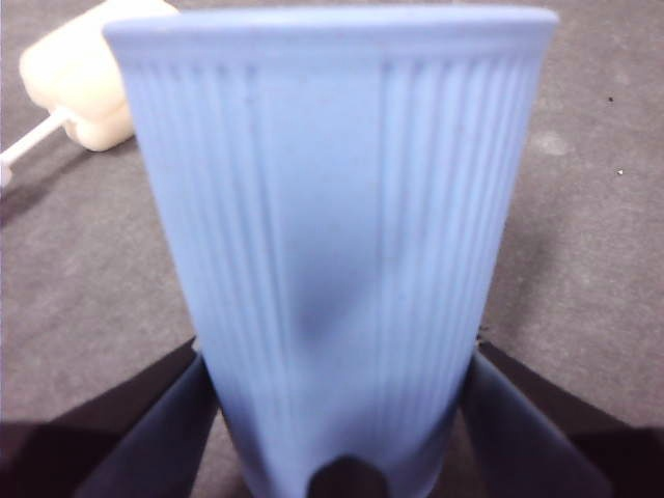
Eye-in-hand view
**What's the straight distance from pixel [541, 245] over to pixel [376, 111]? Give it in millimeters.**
It's about 159 millimeters.

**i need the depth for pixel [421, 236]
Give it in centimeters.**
Roughly 7 centimeters from the viewpoint.

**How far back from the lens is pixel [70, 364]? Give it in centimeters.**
Around 16 centimeters.

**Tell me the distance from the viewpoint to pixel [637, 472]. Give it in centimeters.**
Estimated at 6 centimeters.

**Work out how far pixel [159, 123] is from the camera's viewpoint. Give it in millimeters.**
Pixel [159, 123] sits about 64 millimeters away.

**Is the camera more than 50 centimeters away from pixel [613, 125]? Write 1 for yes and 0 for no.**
0

